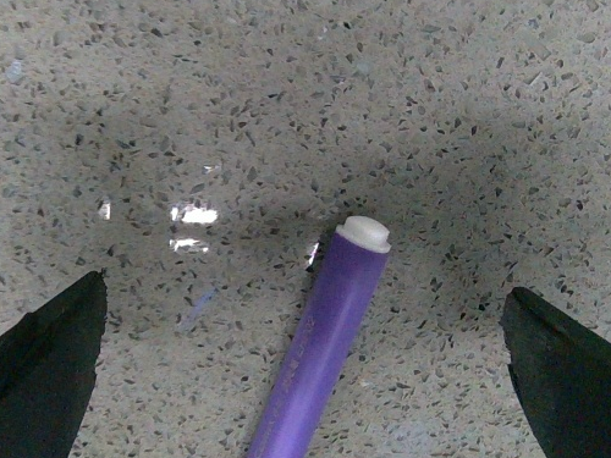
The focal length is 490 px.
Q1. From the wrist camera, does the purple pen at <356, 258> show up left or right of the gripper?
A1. right

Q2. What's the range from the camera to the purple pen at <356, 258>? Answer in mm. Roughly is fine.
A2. 122 mm

